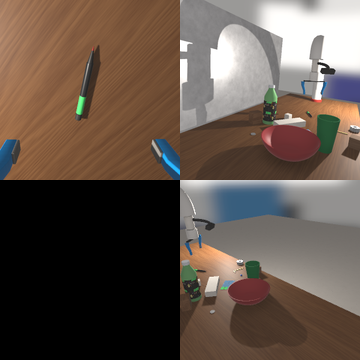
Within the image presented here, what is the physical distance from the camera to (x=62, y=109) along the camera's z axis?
0.280m

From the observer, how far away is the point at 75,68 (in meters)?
0.257

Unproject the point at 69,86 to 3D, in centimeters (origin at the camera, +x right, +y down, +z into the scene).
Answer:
(-2.7, -0.4, 26.7)

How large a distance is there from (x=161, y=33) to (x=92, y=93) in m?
0.111

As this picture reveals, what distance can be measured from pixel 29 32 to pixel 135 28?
124 mm

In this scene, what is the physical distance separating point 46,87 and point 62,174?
15.3 centimetres

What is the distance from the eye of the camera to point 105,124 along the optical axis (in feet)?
0.961

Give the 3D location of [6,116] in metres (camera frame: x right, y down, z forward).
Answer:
(-0.117, 0.038, 0.279)

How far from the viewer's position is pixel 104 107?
0.282 m

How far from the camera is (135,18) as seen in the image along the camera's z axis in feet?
0.781

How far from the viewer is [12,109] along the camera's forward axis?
0.275 m

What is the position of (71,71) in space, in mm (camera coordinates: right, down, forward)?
(-23, -23, 259)

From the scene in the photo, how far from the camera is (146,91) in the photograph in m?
0.275

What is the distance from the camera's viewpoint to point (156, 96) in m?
0.279

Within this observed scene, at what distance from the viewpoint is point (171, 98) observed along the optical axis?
11.08 inches
